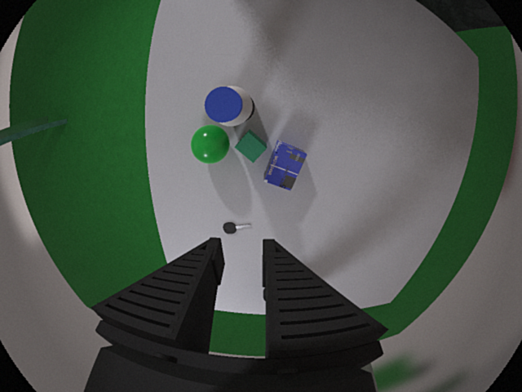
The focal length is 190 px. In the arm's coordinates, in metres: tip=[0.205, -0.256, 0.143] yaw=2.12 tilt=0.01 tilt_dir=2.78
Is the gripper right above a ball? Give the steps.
Ball: at (209, 144)
Spot straight below the gripper: (255, 155)
Offset right in the image ≈ -0.057 m
Offset up in the image ≈ 0.030 m
Image right, in the arm's axes = (cos(yaw), sin(yaw)) = (cos(2.12), sin(2.12)) = (-0.522, 0.853)
Image up, in the arm's axes = (-sin(yaw), cos(yaw)) = (-0.853, -0.522)
Move = offset right × image right + offset up × image up = -0.057 × (-0.522, 0.853) + 0.030 × (-0.853, -0.522) = (0.004, -0.064) m
New position = tip + move = (0.205, -0.256) + (0.004, -0.064) = (0.209, -0.320) m
Distance to move = √(0.004² + (-0.064)²) = 0.064 m
Lined up (within 0.02 m)? 0.064 ≥ 0.02, so no
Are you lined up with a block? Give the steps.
Block: at (251, 146)
Spot straight below the gripper: (255, 155)
Offset right in the image ≈ -0.004 m
Offset up in the image ≈ 0.021 m
Image right, in the arm's axes = (cos(yaw), sin(yaw)) = (cos(2.12), sin(2.12)) = (-0.522, 0.853)
Image up, in the arm's axes = (-sin(yaw), cos(yaw)) = (-0.853, -0.522)
Move = offset right × image right + offset up × image up = -0.004 × (-0.522, 0.853) + 0.021 × (-0.853, -0.522) = (-0.016, -0.014) m
New position = tip + move = (0.205, -0.256) + (-0.016, -0.014) = (0.189, -0.270) m
Distance to move = √((-0.016)² + (-0.014)²) = 0.021 m
Lined up (within 0.02 m)? 0.021 ≥ 0.02, so no
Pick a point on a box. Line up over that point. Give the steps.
Box: at (283, 165)
Spot straight below the gripper: (255, 155)
Offset right in the image ≈ 0.041 m
Offset up in the image ≈ -0.005 m
Image right, in the arm's axes = (cos(yaw), sin(yaw)) = (cos(2.12), sin(2.12)) = (-0.522, 0.853)
Image up, in the arm's axes = (-sin(yaw), cos(yaw)) = (-0.853, -0.522)
Move = offset right × image right + offset up × image up = 0.041 × (-0.522, 0.853) + (-0.005) × (-0.853, -0.522) = (-0.017, 0.038) m
New position = tip + move = (0.205, -0.256) + (-0.017, 0.038) = (0.188, -0.218) m
Distance to move = √((-0.017)² + 0.038²) = 0.042 m
Lined up before moving (within 0.02 m)? 0.042 ≥ 0.02, so no
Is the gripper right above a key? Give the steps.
Key: at (232, 227)
Spot straight below the gripper: (255, 155)
Offset right in the image ≈ -0.044 m
Offset up in the image ≈ -0.135 m
Image right, in the arm's axes = (cos(yaw), sin(yaw)) = (cos(2.12), sin(2.12)) = (-0.522, 0.853)
Image up, in the arm's axes = (-sin(yaw), cos(yaw)) = (-0.853, -0.522)
Move = offset right × image right + offset up × image up = -0.044 × (-0.522, 0.853) + (-0.135) × (-0.853, -0.522) = (0.138, 0.033) m
New position = tip + move = (0.205, -0.256) + (0.138, 0.033) = (0.343, -0.223) m
Distance to move = √(0.138² + 0.033²) = 0.142 m
Lined up (within 0.02 m)? 0.142 ≥ 0.02, so no
